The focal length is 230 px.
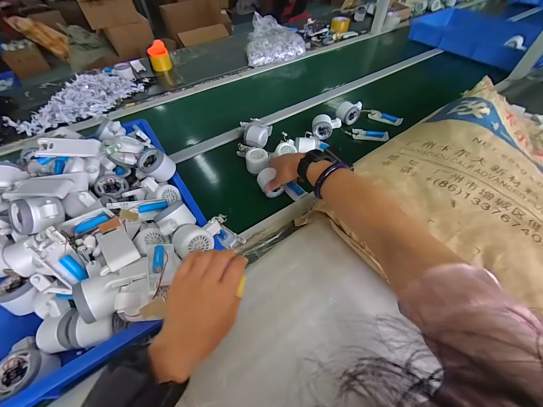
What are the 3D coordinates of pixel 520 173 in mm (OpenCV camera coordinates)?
(447, -53, 413)

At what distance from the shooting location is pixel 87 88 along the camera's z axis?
2.680 feet

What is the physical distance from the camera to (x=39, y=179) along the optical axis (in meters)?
0.422

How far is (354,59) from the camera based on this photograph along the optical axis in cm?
139.7

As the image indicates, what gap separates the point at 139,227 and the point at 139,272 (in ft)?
0.385

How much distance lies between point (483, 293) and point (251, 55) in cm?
113.2

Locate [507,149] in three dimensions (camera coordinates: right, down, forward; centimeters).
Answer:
(45.2, -10.4, 44.1)

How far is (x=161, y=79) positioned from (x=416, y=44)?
4.195 ft

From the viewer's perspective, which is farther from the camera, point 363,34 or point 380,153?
point 363,34

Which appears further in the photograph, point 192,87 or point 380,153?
point 192,87

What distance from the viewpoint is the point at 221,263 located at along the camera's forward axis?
284mm

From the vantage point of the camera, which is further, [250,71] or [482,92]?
[250,71]

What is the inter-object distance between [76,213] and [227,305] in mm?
354

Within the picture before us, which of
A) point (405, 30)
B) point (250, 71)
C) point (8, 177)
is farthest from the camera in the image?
point (405, 30)

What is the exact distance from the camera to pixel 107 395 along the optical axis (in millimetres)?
185

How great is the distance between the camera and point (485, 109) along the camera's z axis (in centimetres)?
52.8

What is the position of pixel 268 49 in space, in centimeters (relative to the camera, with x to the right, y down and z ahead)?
(-1.2, -67.9, 101.7)

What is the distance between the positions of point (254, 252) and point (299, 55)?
3.169 ft

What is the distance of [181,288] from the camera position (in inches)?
10.22

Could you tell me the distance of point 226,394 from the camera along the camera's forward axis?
339mm

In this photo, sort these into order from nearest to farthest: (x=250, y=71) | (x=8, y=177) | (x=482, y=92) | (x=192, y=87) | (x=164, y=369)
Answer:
1. (x=164, y=369)
2. (x=8, y=177)
3. (x=482, y=92)
4. (x=192, y=87)
5. (x=250, y=71)

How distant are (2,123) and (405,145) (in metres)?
1.213

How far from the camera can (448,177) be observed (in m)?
0.403
